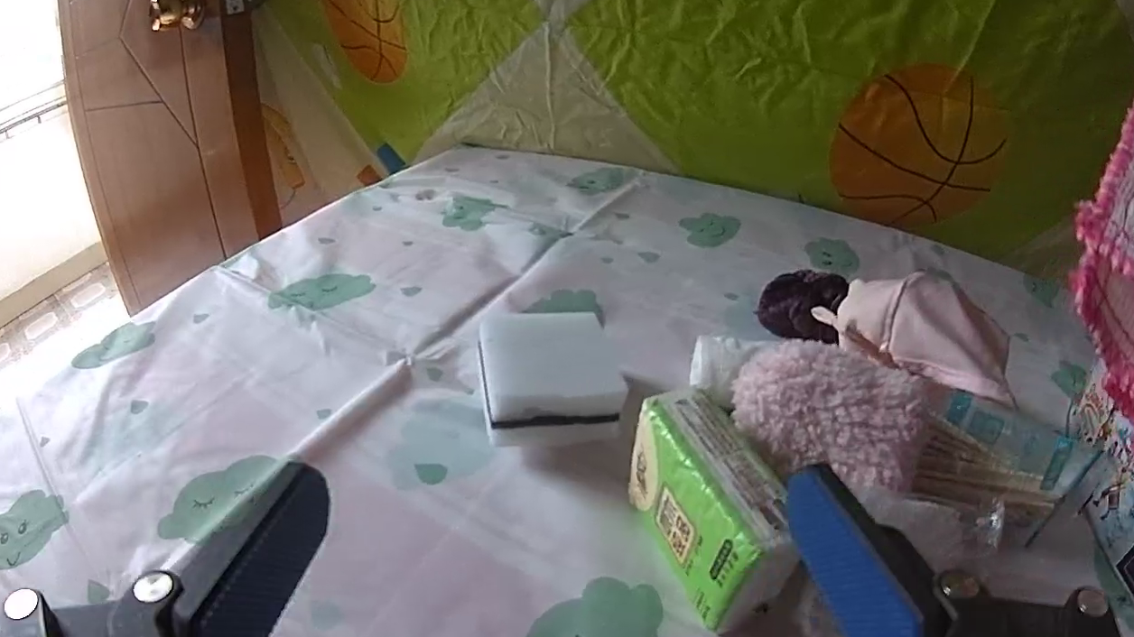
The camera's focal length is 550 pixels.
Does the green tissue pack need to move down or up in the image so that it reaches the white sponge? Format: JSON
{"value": "up"}
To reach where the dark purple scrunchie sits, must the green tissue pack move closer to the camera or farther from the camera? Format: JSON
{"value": "farther"}
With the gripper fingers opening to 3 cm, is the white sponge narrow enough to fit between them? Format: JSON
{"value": false}
